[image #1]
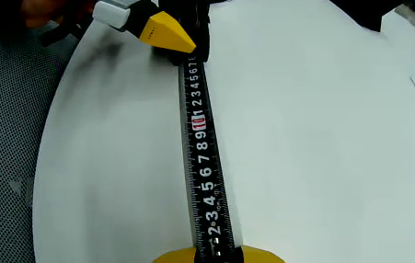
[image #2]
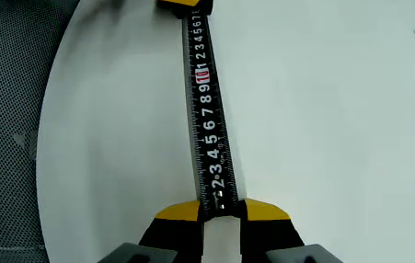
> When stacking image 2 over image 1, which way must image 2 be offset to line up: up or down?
down
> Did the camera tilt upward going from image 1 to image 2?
no
